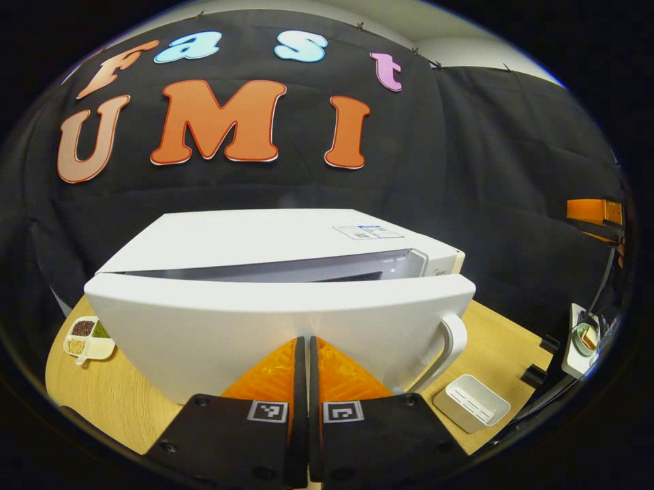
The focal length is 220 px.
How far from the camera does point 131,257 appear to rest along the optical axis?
13.9 centimetres

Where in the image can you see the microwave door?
(278,323)

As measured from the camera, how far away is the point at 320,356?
4.26 inches

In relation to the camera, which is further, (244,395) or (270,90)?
(270,90)

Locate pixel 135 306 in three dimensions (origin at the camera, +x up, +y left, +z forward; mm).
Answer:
(-44, 118, 91)

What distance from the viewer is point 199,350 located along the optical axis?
4.50 inches

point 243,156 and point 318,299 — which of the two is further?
point 243,156

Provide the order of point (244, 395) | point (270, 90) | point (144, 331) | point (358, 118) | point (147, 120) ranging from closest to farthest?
point (244, 395) → point (144, 331) → point (147, 120) → point (270, 90) → point (358, 118)

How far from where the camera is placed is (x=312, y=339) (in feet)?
0.408

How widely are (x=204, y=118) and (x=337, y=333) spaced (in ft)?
2.141

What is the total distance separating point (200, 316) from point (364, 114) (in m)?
0.836

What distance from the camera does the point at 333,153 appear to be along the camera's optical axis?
666 millimetres

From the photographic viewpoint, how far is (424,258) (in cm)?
23.2

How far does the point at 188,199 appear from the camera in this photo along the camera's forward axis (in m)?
0.514

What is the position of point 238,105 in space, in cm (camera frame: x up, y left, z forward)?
(45.9, 23.9, 46.2)

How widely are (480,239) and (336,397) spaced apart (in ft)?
3.395

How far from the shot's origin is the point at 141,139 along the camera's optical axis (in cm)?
36.9

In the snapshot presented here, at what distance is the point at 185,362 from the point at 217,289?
0.080m
